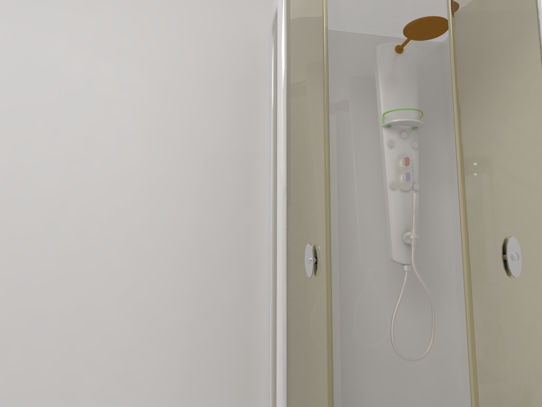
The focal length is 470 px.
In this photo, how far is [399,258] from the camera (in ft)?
6.24

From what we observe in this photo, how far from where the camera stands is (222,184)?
2025mm

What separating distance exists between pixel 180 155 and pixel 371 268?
0.97 meters

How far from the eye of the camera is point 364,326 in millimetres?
2024

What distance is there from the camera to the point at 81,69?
1.98 m

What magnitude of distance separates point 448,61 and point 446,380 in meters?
1.48

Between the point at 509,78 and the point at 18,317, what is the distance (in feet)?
6.14

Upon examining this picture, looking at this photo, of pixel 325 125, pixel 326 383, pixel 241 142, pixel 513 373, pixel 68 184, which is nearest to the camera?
pixel 513 373

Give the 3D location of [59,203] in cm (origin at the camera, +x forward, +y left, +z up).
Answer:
(188, 85, 0)

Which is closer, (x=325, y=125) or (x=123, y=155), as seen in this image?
(x=325, y=125)

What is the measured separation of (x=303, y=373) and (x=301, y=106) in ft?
2.92

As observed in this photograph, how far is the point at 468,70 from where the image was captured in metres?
1.32

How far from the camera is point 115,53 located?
2022 mm

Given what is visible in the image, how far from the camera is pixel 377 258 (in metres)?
2.09

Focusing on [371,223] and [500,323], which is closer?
[500,323]

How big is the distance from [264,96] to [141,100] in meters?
0.54

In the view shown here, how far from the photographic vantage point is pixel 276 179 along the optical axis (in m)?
1.83

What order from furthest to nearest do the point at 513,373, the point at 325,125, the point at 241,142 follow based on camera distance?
the point at 241,142, the point at 325,125, the point at 513,373

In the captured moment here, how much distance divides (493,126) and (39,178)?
1652mm

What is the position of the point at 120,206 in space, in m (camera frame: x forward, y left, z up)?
(1.93, 0.62, -0.01)

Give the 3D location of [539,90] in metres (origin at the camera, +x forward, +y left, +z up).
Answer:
(1.32, -0.76, 0.32)

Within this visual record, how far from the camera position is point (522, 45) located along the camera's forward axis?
1341 millimetres

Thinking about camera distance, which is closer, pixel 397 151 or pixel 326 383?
pixel 326 383
